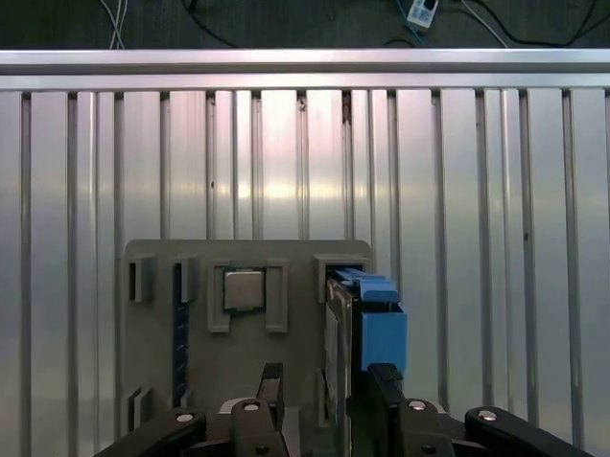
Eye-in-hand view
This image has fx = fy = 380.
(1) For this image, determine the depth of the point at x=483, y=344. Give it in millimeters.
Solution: 333
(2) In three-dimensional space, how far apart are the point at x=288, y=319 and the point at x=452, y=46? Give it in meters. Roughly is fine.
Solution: 1.21
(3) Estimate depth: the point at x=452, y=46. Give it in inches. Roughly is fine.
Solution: 48
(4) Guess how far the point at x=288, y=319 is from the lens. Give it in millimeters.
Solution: 317
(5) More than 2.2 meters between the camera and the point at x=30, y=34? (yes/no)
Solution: No.
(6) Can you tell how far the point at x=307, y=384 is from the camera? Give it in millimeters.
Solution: 317
